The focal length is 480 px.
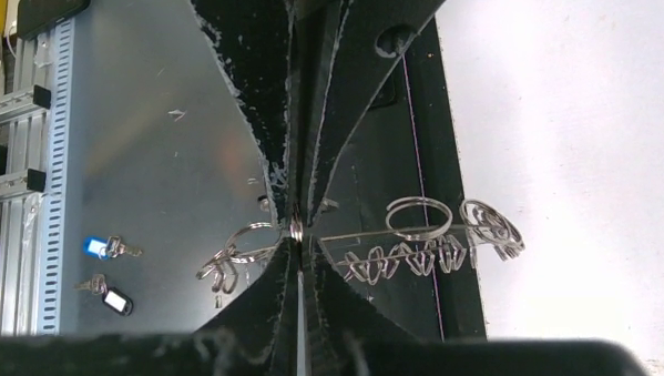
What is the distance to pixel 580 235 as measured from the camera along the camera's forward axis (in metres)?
0.40

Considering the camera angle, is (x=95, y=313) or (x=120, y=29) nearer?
(x=95, y=313)

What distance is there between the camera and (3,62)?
6.346ft

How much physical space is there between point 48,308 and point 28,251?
0.292ft

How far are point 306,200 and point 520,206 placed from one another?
327mm

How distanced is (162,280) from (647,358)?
46.1cm

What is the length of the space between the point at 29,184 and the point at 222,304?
0.34 m

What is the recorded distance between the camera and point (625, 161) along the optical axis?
1.315 feet

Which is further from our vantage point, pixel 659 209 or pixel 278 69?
pixel 659 209

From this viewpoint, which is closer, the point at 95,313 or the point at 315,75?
the point at 315,75

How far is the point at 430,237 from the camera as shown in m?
0.44

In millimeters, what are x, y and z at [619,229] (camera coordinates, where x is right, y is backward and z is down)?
(229, -392, 33)

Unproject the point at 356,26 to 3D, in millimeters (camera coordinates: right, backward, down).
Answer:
(5, -92, -31)

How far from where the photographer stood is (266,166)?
12.6cm

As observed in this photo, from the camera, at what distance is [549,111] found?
0.43 m

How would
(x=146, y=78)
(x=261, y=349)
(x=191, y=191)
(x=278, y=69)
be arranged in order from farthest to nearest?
(x=146, y=78) → (x=191, y=191) → (x=278, y=69) → (x=261, y=349)

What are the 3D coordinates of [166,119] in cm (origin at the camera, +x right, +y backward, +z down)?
(-20.3, -57.7, -8.5)

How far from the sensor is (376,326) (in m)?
0.08

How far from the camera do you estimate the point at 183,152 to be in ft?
1.83

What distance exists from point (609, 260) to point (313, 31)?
379 mm

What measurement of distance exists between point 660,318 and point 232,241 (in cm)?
37.9

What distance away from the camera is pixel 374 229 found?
461 mm

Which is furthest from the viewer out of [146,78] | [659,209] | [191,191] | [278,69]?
[146,78]
